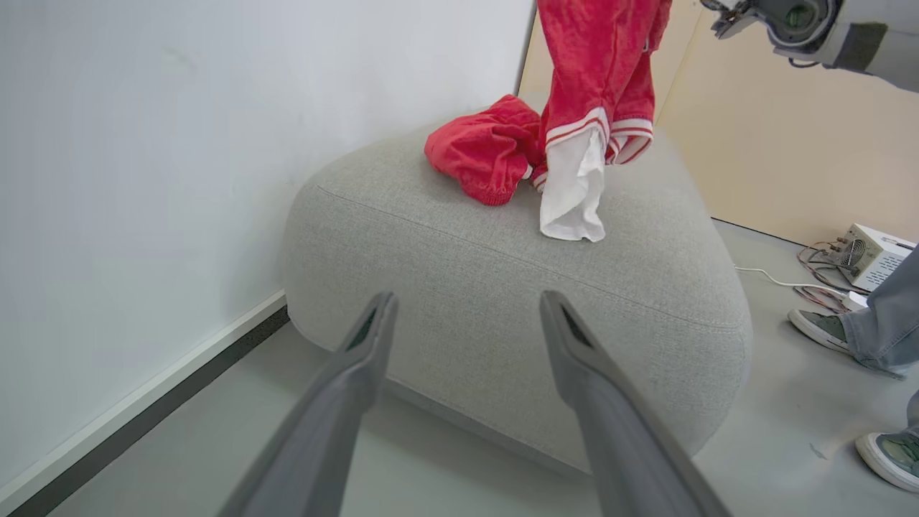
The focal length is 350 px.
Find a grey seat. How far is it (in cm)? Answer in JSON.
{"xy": [502, 288], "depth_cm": 34.9}
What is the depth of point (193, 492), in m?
0.405
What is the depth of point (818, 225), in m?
1.322
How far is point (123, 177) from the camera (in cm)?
34.0
